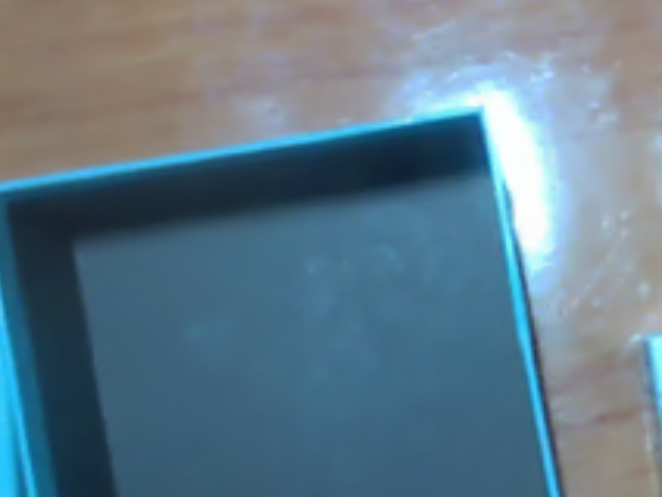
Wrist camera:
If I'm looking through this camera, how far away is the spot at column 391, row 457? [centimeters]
Maybe 46.4 cm.

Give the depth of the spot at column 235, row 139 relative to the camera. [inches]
It's roughly 19.0 in from the lens.

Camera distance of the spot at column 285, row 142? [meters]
0.404 m or so.

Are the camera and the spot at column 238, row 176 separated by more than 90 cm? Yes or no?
no

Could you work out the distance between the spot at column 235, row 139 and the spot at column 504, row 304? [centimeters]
Somewhere around 10.5 cm.

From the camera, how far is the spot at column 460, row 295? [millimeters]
The depth is 465 mm.

